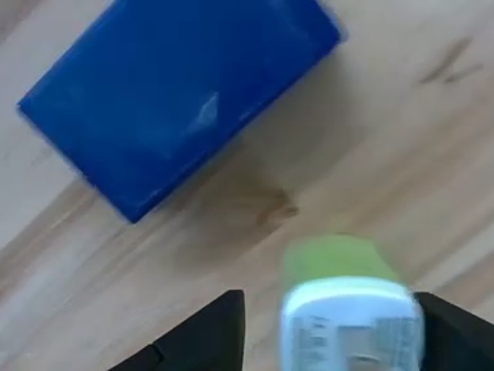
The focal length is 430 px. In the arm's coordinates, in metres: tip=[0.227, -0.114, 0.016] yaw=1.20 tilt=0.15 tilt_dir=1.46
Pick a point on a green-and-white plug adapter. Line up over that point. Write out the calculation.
Green-and-white plug adapter: pixel (346, 331)
Where the gripper would land: (325, 312)
Gap right in the picture ≈ -0.001 m
Gap up in the picture ≈ 0.008 m (as if seen from straight overhead; perspective puts the point's pixel below the landing spot)
Picture right, in the arm's axes = (cos(yaw), sin(yaw)) = (cos(1.20), sin(1.20)) = (0.362, 0.932)
Picture up, in the arm's axes = (-sin(yaw), cos(yaw)) = (-0.932, 0.362)
Move = gap right * picture right + gap up * picture up = -0.001 * (0.362, 0.932) + 0.008 * (-0.932, 0.362) = (-0.008, 0.002) m
New position = tip + move = (0.227, -0.114) + (-0.008, 0.002) = (0.219, -0.112) m
Distance to move = sqrt((-0.008)^2 + 0.002^2) = 0.008 m
Lined up already (within 0.02 m)? 0.008 < 0.02, so yes
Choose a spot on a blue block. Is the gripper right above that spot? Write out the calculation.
Blue block: pixel (178, 98)
Where the gripper would land: (325, 312)
Gap right in the picture ≈ -0.032 m
Gap up in the picture ≈ 0.053 m
Picture right, in the arm's axes = (cos(yaw), sin(yaw)) = (cos(1.20), sin(1.20)) = (0.362, 0.932)
Picture up, in the arm's axes = (-sin(yaw), cos(yaw)) = (-0.932, 0.362)
Move = gap right * picture right + gap up * picture up = -0.032 * (0.362, 0.932) + 0.053 * (-0.932, 0.362) = (-0.061, -0.011) m
New position = tip + move = (0.227, -0.114) + (-0.061, -0.011) = (0.166, -0.125) m
Distance to move = sqrt((-0.061)^2 + (-0.011)^2) = 0.062 m
Lined up (within 0.02 m)? 0.062 >= 0.02, so no
